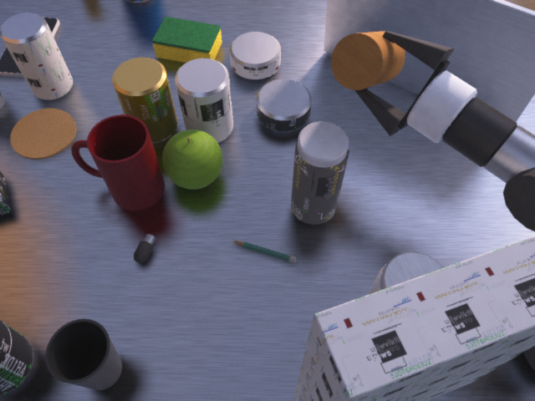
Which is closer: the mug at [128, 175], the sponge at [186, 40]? The nearer one is the mug.
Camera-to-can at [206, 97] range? I'd say 66.2 cm.
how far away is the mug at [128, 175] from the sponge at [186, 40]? ~31.0 cm
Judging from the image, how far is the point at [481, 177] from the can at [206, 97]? The distance is about 41.2 cm.
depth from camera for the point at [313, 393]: 41.3 cm from the camera.
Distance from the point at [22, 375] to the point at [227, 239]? About 28.9 cm.
